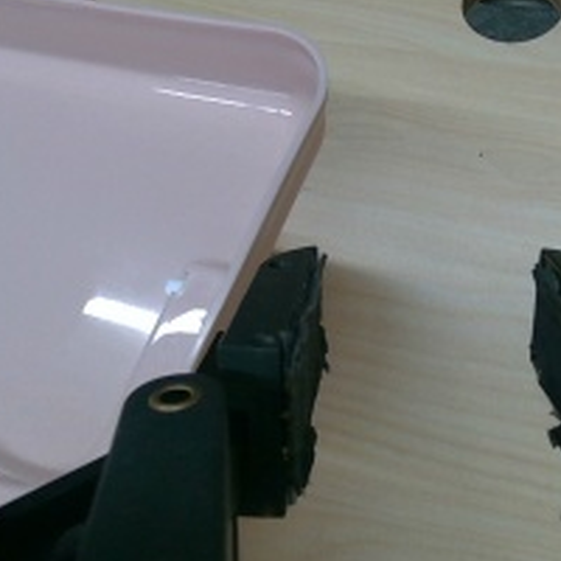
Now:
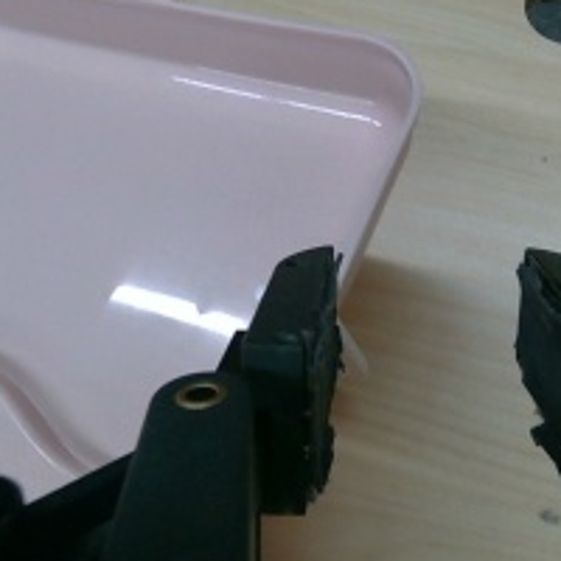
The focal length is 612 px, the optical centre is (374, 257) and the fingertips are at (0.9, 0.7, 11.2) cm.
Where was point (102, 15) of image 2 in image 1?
[20, 16]
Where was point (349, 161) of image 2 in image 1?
[263, 155]
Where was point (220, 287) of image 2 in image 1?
[137, 283]
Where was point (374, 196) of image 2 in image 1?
[282, 185]
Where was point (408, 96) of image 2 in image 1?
[315, 86]
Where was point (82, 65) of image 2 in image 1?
[5, 68]
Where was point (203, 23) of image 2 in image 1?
[120, 22]
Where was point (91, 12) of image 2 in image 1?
[8, 14]
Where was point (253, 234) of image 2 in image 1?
[171, 229]
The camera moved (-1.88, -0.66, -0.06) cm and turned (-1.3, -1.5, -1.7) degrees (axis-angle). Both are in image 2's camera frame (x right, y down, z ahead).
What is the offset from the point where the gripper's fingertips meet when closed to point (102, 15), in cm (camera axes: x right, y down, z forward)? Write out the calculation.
Same point in image 1: (20, 16)
Lens distortion: small
Without the rotation = (20, 16) rotated by (1.3, 1.5, 1.7) degrees = (45, -7)
Shift in x = 45 - 102 = -57 px
Pixels from centre = 45 - 374 = -329 px
Depth = (focal length * move right - pixels from centre * move ahead) / shift = (612 * (-1.88) - (-329) * (-0.06)) / (-57) = (-1150.56 - 19.74) / (-57) = -1170.3 / (-57) = 20.5 cm
Right of the camera = (x - centre x) * depth / focal length = (102 - 374) * 20.5 / 612 = -9.1 cm
Down from the camera = (y - centre y) * depth / focal length = (15 - 257) * 20.5 / 612 = -8.1 cm
Offset = (right, down, depth) - fingertips = (-9.1, -8.1, 20.5) - (0.9, 0.7, 11.2) = (-10.0, -8.8, 9.3) cm
If I closed now, would that point be between the fingertips? no
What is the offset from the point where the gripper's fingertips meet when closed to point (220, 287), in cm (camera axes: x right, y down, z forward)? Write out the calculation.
Same point in image 1: (137, 283)
Lens distortion: small
Without the rotation = (137, 283) rotated by (1.3, 1.5, 1.7) degrees = (155, 262)
Shift in x = 155 - 220 = -65 px
Pixels from centre = 155 - 374 = -219 px
Depth = (focal length * move right - pixels from centre * move ahead) / shift = (612 * (-1.88) - (-219) * (-0.06)) / (-65) = (-1150.56 - 13.14) / (-65) = -1163.7 / (-65) = 17.9 cm
Right of the camera = (x - centre x) * depth / focal length = (220 - 374) * 17.9 / 612 = -4.5 cm
Down from the camera = (y - centre y) * depth / focal length = (287 - 257) * 17.9 / 612 = 0.9 cm
Offset = (right, down, depth) - fingertips = (-4.5, 0.9, 17.9) - (0.9, 0.7, 11.2) = (-5.4, 0.2, 6.7) cm
If I closed now, would that point be between the fingertips? no
